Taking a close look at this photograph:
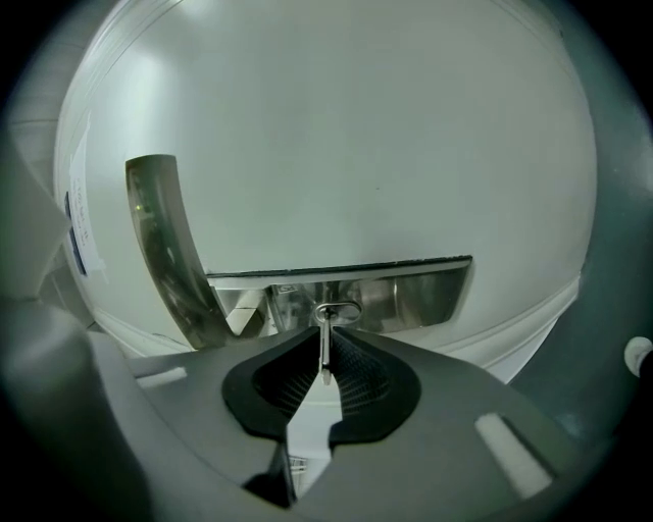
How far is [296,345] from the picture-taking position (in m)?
0.079
